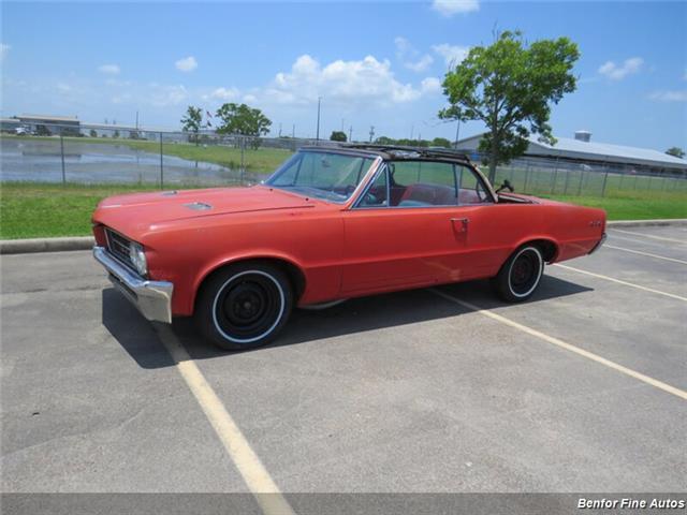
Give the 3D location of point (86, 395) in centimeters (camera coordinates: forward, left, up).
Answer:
(324, 163, -87)

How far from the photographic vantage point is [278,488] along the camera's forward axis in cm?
251

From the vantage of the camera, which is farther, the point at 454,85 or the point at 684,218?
the point at 454,85

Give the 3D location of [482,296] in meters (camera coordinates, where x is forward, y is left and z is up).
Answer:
(6.03, -1.64, -0.46)

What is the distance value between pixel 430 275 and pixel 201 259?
2.27 meters

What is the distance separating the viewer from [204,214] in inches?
153

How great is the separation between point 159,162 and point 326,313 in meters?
12.8

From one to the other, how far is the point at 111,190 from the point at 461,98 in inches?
530

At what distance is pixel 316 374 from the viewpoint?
3725 mm

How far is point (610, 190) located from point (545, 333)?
92.4 feet

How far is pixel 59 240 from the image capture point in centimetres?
678

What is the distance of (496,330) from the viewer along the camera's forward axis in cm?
491

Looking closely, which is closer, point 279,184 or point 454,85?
point 279,184

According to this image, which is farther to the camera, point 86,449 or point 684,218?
point 684,218

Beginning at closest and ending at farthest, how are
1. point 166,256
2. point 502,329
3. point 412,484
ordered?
point 412,484, point 166,256, point 502,329

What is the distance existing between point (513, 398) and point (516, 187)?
22366 mm

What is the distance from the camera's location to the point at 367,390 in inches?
140

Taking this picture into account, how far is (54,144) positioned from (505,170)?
19.7 m

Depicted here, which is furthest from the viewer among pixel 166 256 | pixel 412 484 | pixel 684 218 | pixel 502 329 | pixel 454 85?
pixel 454 85

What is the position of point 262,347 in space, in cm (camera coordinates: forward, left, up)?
(414, 65, -72)

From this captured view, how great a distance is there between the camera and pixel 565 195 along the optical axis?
837 inches

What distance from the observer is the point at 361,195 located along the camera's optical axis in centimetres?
446

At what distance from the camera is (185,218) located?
378 centimetres
